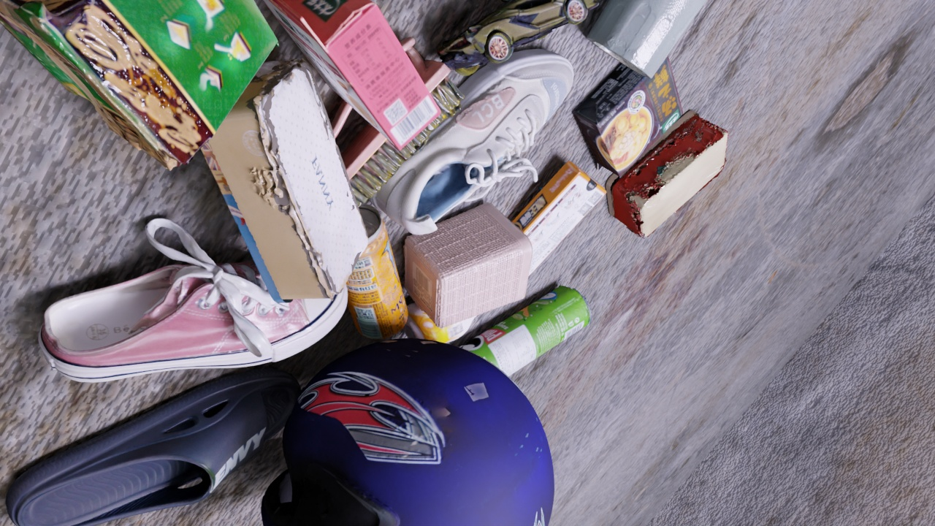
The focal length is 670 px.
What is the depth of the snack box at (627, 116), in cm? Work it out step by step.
Edge pixels: (589, 147), (671, 69)
Actual size across the line of sight ≈ 13.3 cm
Size in pixels = √((671 − 589)² + (147 − 69)²) = 113 px
Distance = focal length × actual size / size in pixels = 670 × 13.3 / 113 = 78.9 cm
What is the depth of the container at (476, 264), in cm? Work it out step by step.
Edge pixels: (408, 292), (529, 240)
Actual size across the line of sight ≈ 14.2 cm
Size in pixels = √((529 − 408)² + (292 − 240)²) = 132 px
Distance = focal length × actual size / size in pixels = 670 × 14.2 / 132 = 72.1 cm
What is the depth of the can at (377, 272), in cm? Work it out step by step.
Edge pixels: (360, 207), (392, 337)
Actual size across the line of sight ≈ 13.1 cm
Size in pixels = √((392 − 360)² + (337 − 207)²) = 134 px
Distance = focal length × actual size / size in pixels = 670 × 13.1 / 134 = 65.5 cm
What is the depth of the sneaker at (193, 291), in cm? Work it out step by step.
Edge pixels: (41, 326), (347, 295)
Actual size across the line of sight ≈ 24.4 cm
Size in pixels = √((347 − 41)² + (326 − 295)²) = 308 px
Distance = focal length × actual size / size in pixels = 670 × 24.4 / 308 = 53.1 cm
